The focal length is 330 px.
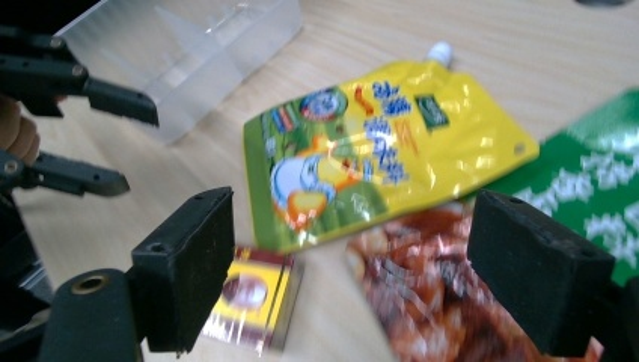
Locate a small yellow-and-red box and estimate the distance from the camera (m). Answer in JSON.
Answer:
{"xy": [252, 297], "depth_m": 0.206}

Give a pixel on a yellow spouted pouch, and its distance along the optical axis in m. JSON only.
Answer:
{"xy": [377, 142], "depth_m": 0.249}

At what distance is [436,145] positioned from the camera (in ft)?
0.799

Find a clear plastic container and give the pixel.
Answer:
(196,52)

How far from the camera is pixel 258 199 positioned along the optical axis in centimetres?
25.5

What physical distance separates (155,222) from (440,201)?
0.238 m

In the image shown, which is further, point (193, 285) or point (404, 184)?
point (404, 184)

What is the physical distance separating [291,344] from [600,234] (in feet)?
0.638

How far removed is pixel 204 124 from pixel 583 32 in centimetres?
35.5

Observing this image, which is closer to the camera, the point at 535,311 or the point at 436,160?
the point at 535,311

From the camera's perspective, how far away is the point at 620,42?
25.9cm

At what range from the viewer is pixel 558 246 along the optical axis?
66 mm

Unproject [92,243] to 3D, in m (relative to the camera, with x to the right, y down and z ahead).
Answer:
(-0.207, 0.057, 0.297)

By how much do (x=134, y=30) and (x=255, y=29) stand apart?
0.153 m

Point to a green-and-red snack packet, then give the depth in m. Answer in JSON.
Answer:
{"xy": [430, 294], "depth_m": 0.192}

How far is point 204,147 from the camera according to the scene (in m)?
0.323

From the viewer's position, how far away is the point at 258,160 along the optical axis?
272 mm

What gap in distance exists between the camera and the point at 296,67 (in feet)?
1.146

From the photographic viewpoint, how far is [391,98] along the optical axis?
26.9 centimetres

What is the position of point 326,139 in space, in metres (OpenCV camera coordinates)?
(0.006, -0.033, 0.257)

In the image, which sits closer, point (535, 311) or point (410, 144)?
point (535, 311)
